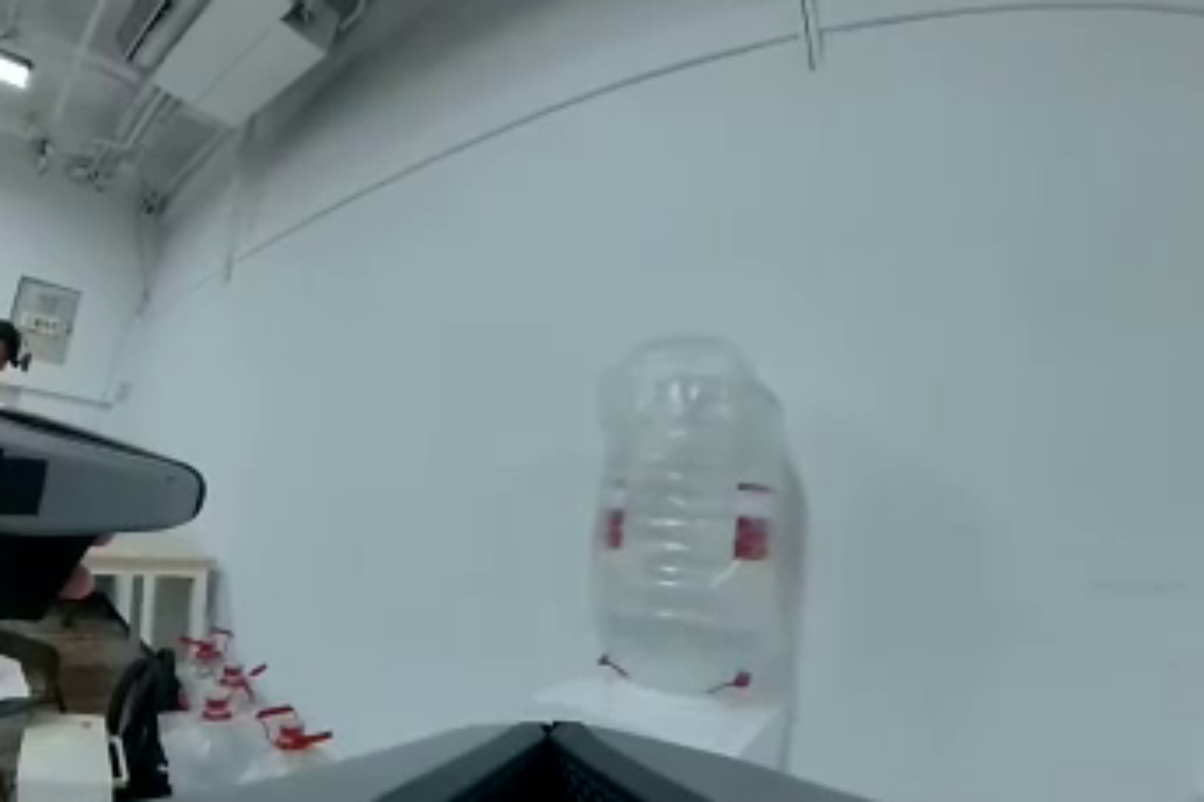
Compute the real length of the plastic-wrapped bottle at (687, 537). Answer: Around 48.1 centimeters
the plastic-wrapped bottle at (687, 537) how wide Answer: Around 24.4 centimeters
